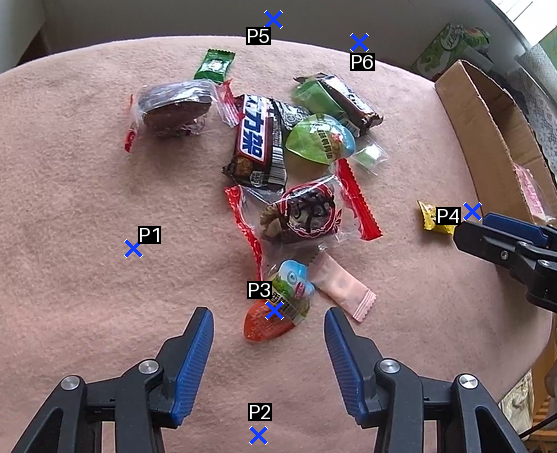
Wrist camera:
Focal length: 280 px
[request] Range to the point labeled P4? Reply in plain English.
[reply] About 24.0 centimetres from the camera.
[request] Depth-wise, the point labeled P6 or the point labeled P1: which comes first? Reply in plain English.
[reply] Looks like the point labeled P1.
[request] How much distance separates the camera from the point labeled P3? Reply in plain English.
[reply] Close to 13.5 centimetres.
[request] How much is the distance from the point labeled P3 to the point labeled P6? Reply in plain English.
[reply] Just about 85.4 centimetres.
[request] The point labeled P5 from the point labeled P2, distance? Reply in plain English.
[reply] ~79.6 centimetres
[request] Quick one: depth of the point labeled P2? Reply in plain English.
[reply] Approximately 12.3 centimetres.
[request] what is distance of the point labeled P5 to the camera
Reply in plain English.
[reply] It's roughly 57.3 centimetres from the lens.
